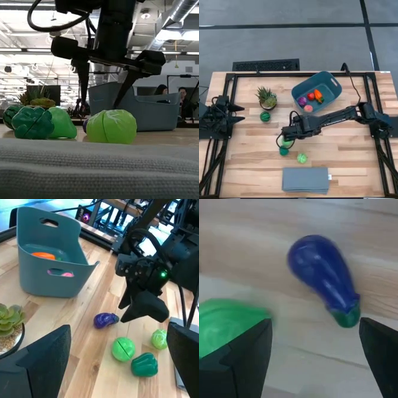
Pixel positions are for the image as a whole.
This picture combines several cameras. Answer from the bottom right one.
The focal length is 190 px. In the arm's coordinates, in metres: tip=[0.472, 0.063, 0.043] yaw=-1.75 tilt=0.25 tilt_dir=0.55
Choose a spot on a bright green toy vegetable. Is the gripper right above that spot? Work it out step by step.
Bright green toy vegetable: pixel (220, 326)
Going straight down, the gripper lands at: (321, 303)
Offset right in the picture ≈ -0.065 m
Offset up in the picture ≈ -0.008 m
Picture right, in the arm's axes = (cos(yaw), sin(yaw)) = (cos(-1.75), sin(-1.75)) = (-0.178, -0.984)
Picture up, in the arm's axes = (-sin(yaw), cos(yaw)) = (0.984, -0.178)
Move = offset right × picture right + offset up × picture up = -0.065 × (-0.178, -0.984) + (-0.008) × (0.984, -0.178) = (0.004, 0.065) m
Goal = tip + move = (0.472, 0.063) + (0.004, 0.065) = (0.476, 0.128) m
Length of the move = √(0.004² + 0.065²) = 0.065 m
Lined up (within 0.02 m)? 0.065 ≥ 0.02, so no
